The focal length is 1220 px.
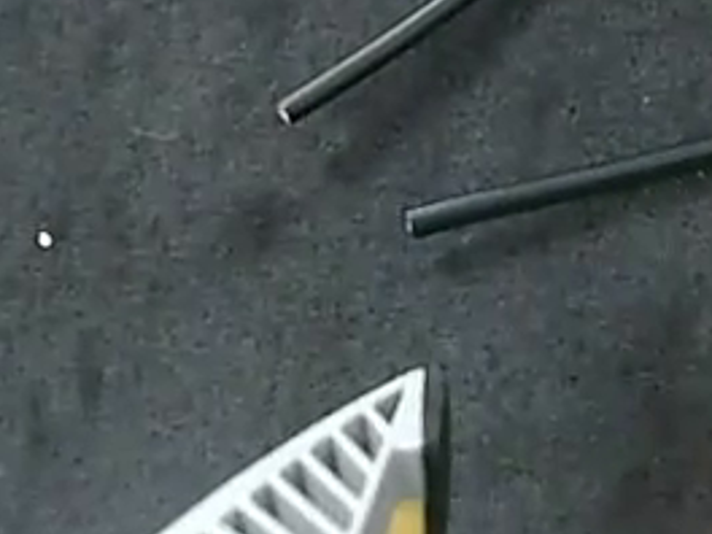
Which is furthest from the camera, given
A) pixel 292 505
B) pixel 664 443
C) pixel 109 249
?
pixel 109 249

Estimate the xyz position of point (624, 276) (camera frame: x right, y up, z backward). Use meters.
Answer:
(0.035, -0.001, -0.156)

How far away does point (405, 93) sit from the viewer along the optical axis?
0.168 meters

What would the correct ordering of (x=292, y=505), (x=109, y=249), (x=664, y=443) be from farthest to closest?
(x=109, y=249) → (x=664, y=443) → (x=292, y=505)

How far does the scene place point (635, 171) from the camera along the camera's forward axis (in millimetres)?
157

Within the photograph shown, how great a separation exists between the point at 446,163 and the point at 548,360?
0.098 ft

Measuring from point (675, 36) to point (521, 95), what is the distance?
2.2 centimetres

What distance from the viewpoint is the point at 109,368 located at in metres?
0.172

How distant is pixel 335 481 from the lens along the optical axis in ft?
0.360

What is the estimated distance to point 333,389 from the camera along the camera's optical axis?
16.4 centimetres

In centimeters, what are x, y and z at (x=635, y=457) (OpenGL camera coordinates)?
(3.5, -2.4, -15.2)

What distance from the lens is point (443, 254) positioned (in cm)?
16.3

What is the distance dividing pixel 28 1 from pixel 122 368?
5.7 cm

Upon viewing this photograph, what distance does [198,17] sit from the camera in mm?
178

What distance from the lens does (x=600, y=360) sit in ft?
0.509

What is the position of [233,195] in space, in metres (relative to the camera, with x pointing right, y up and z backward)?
(-0.017, 0.010, -0.172)

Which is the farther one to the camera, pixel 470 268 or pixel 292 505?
pixel 470 268

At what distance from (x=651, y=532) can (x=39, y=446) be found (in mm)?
82

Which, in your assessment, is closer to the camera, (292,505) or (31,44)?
(292,505)

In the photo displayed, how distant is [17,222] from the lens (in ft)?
0.590

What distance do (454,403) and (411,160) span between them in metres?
0.033
